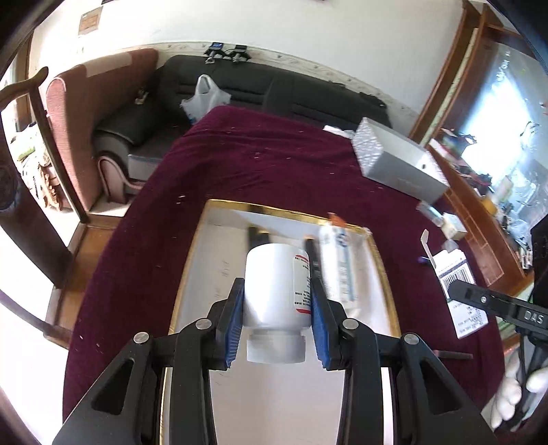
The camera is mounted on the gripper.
Q: Can you tell how far the spot at pixel x=222, y=362 is from the camera? Use cm.
A: 6.2 centimetres.
Q: Estimate the distance between the camera and the spot at pixel x=317, y=214. Use cm.
A: 34.3 centimetres.
Q: Find the distance between the spot at pixel x=253, y=64 and the spot at pixel x=184, y=120. Use cm.
A: 63.8 centimetres.
Q: Need the closer of the spot at pixel x=253, y=64 and the spot at pixel x=405, y=216 to the camera.
A: The spot at pixel x=405, y=216.
Q: Distance between the spot at pixel x=174, y=101 and the spot at pixel x=405, y=216 please
Use cm.
A: 141.8 centimetres.
Q: The spot at pixel x=184, y=120 is how far from the camera? Use cm.
A: 109.7 centimetres.
Q: What depth would a depth sensor at the camera report for the spot at pixel x=174, y=101? Use cm.
A: 106.5 centimetres.
Q: What distance separates the spot at pixel x=382, y=75 from the camera? Use cm.
A: 118.8 centimetres.
